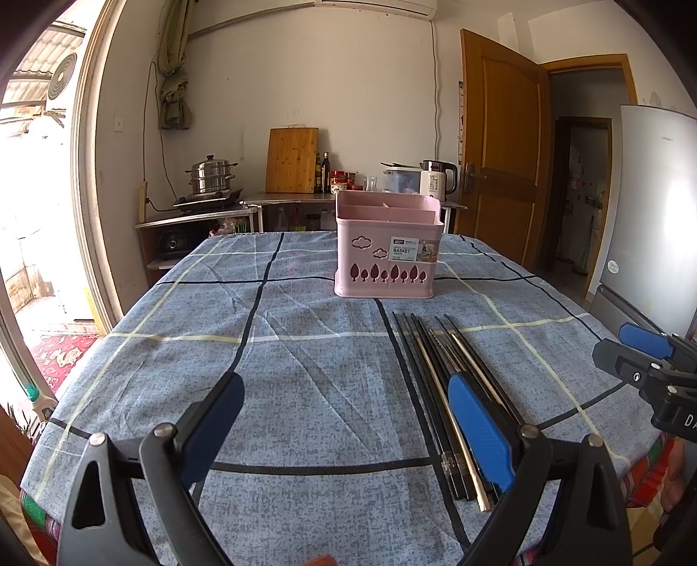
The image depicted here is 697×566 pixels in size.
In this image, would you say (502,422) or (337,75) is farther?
(337,75)

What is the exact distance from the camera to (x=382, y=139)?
1.52 meters

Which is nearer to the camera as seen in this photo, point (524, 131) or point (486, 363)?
point (486, 363)

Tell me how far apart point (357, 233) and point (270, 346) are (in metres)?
0.18

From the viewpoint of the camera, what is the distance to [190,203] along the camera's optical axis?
1.15 metres

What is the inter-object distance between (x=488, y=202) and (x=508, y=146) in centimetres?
42.3

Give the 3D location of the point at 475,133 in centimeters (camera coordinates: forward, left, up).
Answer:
(121.8, -77.5, 98.3)

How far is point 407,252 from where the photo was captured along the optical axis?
0.35m

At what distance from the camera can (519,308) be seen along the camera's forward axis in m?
0.34

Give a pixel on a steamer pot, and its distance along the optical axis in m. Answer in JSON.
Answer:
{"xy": [212, 176], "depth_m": 1.212}

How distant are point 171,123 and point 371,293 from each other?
1.80 m

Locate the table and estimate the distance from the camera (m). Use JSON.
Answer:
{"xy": [261, 348], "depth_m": 0.263}

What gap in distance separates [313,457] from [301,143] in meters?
1.69

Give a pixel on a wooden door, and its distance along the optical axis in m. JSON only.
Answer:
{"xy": [495, 156], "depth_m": 1.288}

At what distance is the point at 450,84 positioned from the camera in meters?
1.34

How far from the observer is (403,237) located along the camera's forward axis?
0.34m

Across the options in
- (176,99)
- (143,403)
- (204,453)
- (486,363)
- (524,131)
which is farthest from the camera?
(524,131)

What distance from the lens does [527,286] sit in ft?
1.38

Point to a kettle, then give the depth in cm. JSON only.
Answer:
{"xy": [438, 179], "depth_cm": 124.7}

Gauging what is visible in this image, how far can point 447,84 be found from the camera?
133.8 centimetres

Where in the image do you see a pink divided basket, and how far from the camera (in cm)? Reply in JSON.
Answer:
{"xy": [387, 248], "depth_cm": 34.9}

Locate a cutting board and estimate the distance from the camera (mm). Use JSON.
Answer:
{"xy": [291, 160], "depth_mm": 1476}

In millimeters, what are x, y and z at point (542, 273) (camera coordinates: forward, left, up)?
(2500, -2304, 307)
